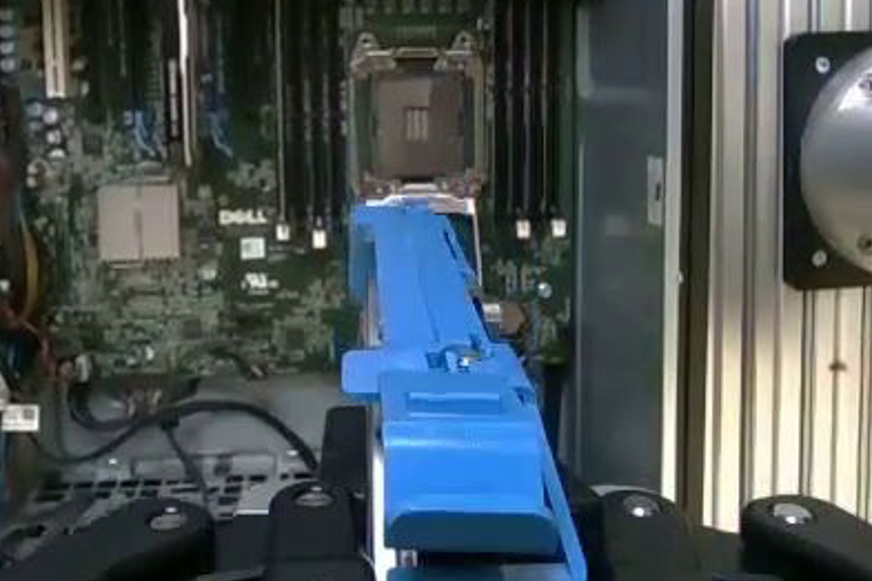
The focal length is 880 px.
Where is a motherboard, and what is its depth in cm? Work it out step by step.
Pixel: (240, 56)
Edge pixels: (28, 132), (570, 89)
Apparent span = sqrt((570 - 28)**2 + (132 - 89)**2) = 544 px
True span ~ 30.8 cm
Depth = focal length * true span / apparent span = 880 * 30.8 / 544 = 49.8 cm
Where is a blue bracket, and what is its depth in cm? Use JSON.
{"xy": [469, 462], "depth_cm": 10.9}
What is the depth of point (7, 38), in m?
0.48
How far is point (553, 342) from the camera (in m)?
0.53
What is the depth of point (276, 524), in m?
0.11
